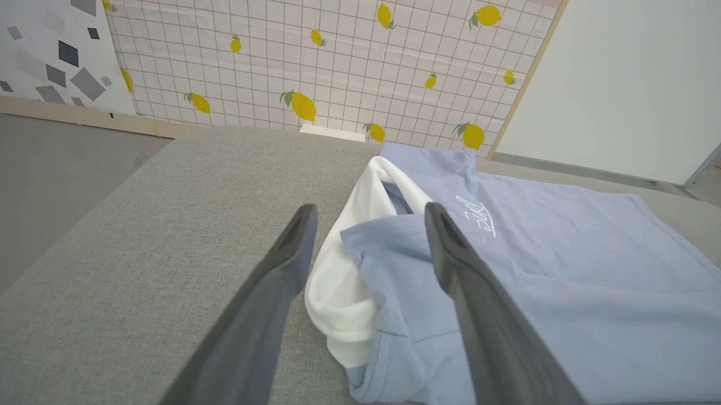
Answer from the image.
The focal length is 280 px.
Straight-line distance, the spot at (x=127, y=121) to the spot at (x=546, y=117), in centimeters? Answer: Just about 151.0 cm.
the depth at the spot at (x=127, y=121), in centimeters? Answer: Its depth is about 90.8 cm.
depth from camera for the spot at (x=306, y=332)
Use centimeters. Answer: Around 18.9 cm.
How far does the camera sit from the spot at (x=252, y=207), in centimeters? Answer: 27.6 cm.
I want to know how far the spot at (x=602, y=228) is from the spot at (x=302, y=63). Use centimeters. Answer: roughly 78.0 cm
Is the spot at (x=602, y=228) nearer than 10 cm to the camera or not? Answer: no
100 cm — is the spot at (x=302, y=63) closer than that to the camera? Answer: yes
